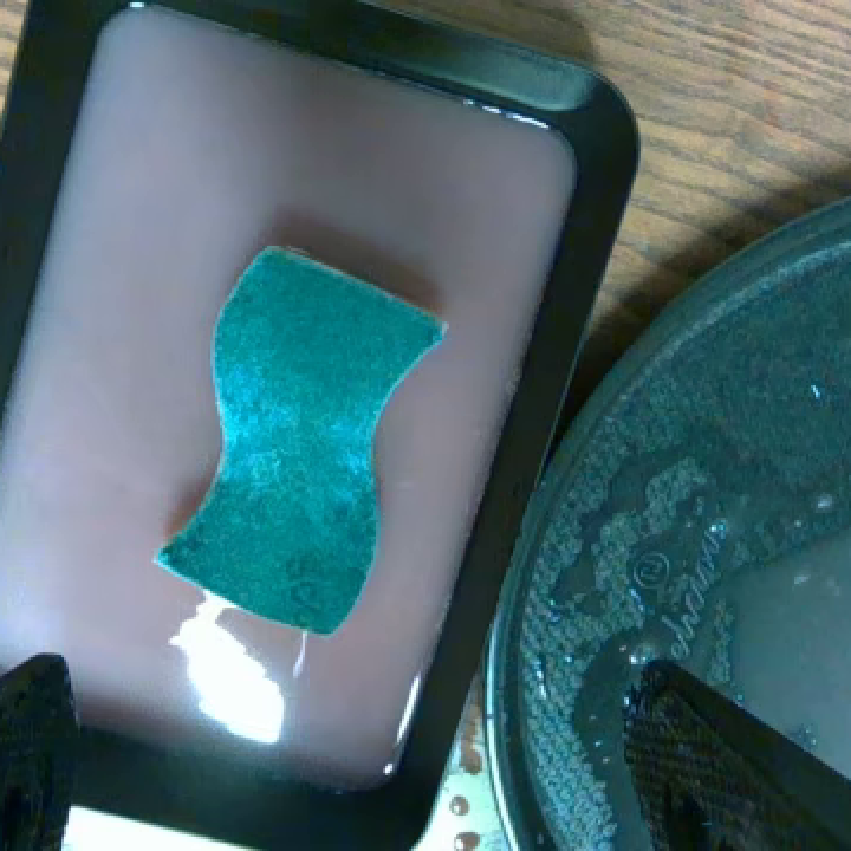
### If the gripper moves 95 mm in the direction it points, is it still short of the green sponge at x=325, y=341, or not? (Y/N)
Y

### side-to-side offset of the green sponge from fingertips
8 mm left

